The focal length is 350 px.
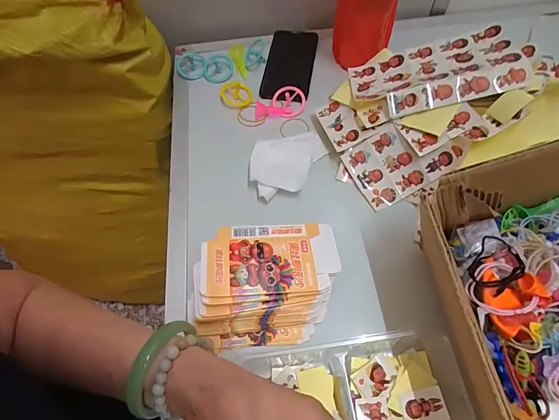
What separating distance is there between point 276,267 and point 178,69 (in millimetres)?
398

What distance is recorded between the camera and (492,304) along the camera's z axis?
0.291 metres

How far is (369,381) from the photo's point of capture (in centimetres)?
33.8

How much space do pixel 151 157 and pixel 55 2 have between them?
0.254m

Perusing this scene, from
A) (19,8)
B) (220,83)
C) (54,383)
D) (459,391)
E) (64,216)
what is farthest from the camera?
(64,216)

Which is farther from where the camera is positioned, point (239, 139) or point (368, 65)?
point (239, 139)

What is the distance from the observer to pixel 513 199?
339 mm

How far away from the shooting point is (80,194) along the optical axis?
0.690 metres

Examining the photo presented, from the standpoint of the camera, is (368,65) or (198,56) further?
(198,56)

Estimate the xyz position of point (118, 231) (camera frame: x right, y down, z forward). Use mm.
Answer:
(-357, 47, 767)

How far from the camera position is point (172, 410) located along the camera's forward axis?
27.0cm

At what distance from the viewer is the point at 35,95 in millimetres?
482

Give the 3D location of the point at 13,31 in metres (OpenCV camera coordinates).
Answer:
(-0.310, -0.208, 0.404)

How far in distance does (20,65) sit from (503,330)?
593 millimetres

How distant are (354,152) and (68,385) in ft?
1.300

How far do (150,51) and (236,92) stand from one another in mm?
132

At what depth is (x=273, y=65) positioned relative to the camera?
62.1 cm

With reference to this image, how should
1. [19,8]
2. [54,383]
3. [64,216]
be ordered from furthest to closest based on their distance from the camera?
[64,216] > [19,8] > [54,383]

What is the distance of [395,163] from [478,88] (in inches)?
4.90

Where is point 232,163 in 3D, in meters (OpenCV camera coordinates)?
(-0.078, -0.077, 0.578)

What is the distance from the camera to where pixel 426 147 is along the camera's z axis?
1.393ft

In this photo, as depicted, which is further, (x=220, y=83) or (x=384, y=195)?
(x=220, y=83)

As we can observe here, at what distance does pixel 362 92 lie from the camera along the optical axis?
47.1 cm
